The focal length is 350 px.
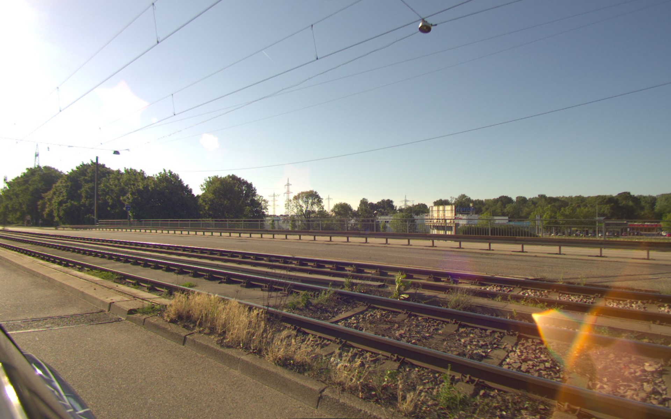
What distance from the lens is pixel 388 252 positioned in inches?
596

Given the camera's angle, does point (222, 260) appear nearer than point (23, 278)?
No

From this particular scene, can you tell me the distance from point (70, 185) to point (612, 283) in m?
85.8

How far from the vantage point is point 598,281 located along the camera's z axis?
25.6 ft

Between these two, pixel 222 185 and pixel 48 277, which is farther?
pixel 222 185

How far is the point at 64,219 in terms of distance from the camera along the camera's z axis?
66.5 meters

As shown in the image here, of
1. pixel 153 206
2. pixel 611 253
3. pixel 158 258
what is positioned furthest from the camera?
pixel 153 206

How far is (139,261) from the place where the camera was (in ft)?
34.9

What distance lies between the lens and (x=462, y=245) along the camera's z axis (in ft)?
55.2

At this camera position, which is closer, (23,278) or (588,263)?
(23,278)

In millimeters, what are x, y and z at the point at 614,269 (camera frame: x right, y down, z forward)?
(8213, 1720, 10090)

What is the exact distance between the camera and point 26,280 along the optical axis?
7.74m

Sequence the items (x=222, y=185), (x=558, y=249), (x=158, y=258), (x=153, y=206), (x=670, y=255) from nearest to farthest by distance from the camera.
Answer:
(x=158, y=258) → (x=670, y=255) → (x=558, y=249) → (x=153, y=206) → (x=222, y=185)

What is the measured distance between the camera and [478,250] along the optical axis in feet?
50.5

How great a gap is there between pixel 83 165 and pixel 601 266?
93.8 meters

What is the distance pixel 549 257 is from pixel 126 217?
60863 mm

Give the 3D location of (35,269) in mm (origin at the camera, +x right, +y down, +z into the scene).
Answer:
(-7287, 1466, 8606)

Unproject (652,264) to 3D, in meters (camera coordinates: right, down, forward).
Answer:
(10.57, 1.78, 11.43)

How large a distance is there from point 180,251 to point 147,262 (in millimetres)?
4552

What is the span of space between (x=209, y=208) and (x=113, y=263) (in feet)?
221

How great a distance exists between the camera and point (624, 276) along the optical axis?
28.4 ft

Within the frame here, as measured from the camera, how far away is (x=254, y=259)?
38.4 ft

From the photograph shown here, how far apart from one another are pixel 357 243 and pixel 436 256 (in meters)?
7.38
